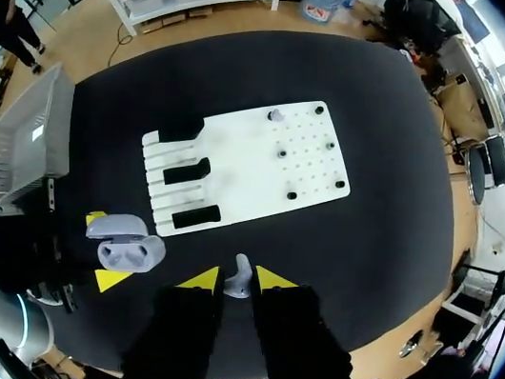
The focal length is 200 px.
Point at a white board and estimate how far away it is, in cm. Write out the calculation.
Location: (266, 160)
Endpoints: (232, 113), (255, 218)
Apparent span = √((255 - 232)² + (218 - 113)²) = 107 px
Physical span ≈ 15.6 cm
Depth = focal length × physical span / apparent span = 200 × 15.6 / 107 = 29.2 cm
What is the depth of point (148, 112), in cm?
28.2
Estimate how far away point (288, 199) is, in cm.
27.8
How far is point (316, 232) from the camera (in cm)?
28.6
